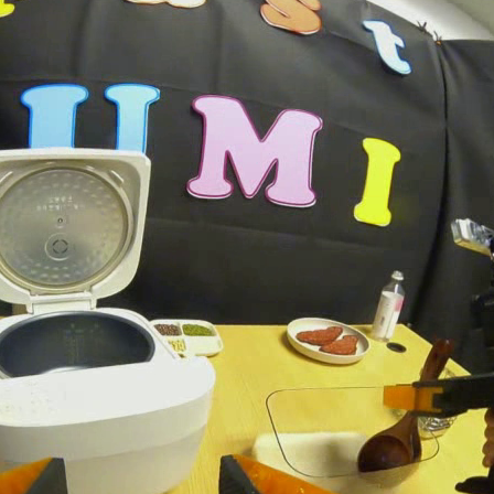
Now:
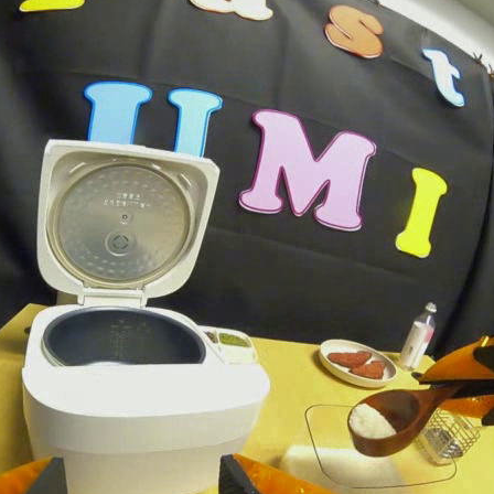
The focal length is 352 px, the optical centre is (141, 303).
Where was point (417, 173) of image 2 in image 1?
[368, 143]
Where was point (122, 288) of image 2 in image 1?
[69, 292]
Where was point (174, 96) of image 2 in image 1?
[111, 92]
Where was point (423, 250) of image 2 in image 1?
[384, 219]
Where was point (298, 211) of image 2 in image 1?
[248, 193]
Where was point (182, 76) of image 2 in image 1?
[117, 72]
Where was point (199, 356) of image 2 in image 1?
[148, 353]
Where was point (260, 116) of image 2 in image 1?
[200, 103]
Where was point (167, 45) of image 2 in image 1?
[99, 43]
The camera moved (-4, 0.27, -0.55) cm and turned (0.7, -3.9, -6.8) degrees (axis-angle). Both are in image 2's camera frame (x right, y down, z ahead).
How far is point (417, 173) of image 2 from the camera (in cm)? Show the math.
In image 1: (368, 143)
Lens distortion: too large to triangulate
Depth ≈ 67.6 cm
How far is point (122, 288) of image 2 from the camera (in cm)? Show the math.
In image 1: (69, 292)
Lens distortion: small
Without the rotation = (69, 292) rotated by (-0.7, 3.9, 6.8) degrees = (95, 289)
Parallax in x = 95 − 122 = -27 px
Pixels from centre = 95 − 141 = -46 px
Depth = (focal length × move right − pixels from centre × move ahead) / parallax = (352 × (-4) − (-46) × (-0.55)) / (-27) = (-1408 − 25.3) / (-27) = -1433.3 / (-27) = 53.1 cm
